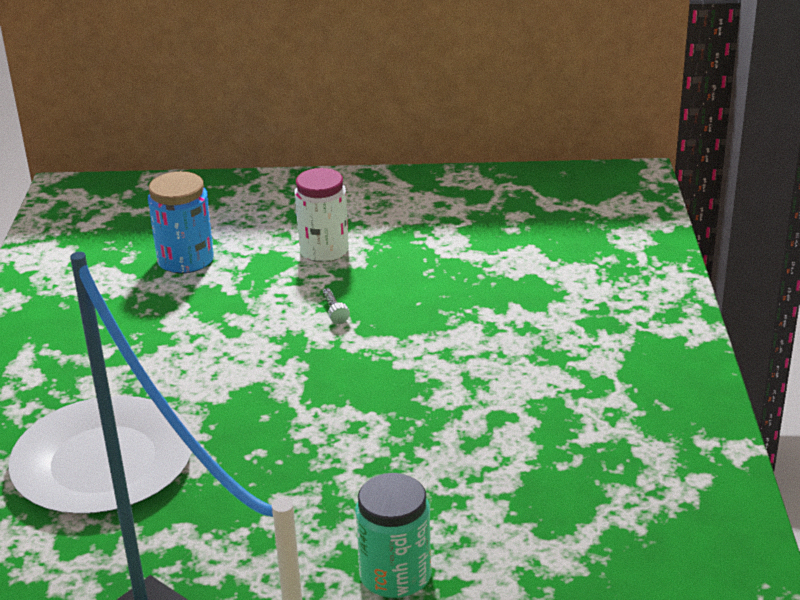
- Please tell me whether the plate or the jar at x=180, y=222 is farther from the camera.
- the jar
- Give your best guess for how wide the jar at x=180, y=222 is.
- ~0.08 metres
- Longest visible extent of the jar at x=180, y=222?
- ~0.15 metres
